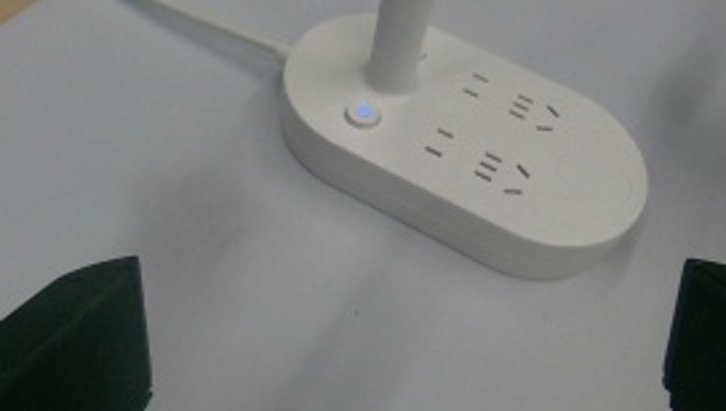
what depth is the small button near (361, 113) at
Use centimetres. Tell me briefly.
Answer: The depth is 26.5 cm.
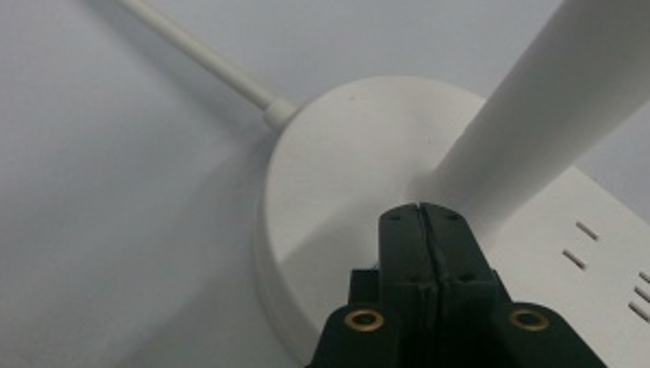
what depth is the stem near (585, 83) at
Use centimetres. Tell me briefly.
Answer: The depth is 7.4 cm.
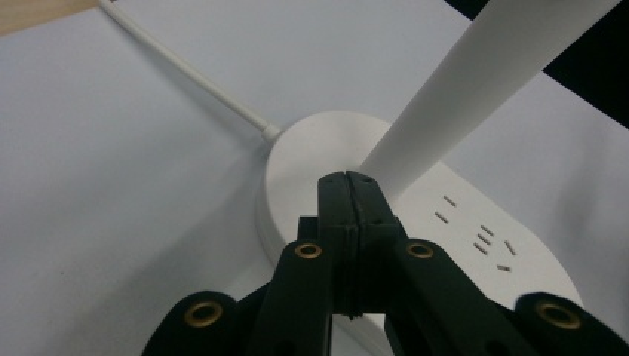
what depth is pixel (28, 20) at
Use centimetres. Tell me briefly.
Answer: The depth is 20.9 cm.
